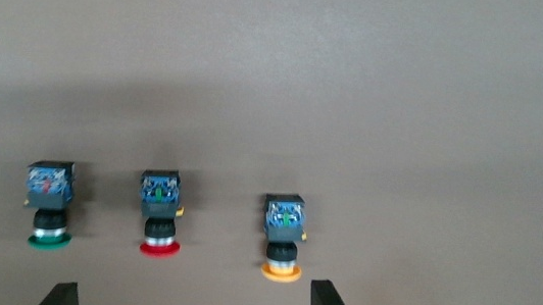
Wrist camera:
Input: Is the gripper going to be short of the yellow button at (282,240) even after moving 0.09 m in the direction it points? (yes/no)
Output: yes
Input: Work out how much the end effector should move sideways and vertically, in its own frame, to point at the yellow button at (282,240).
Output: 7 cm to the right, then 5 cm down
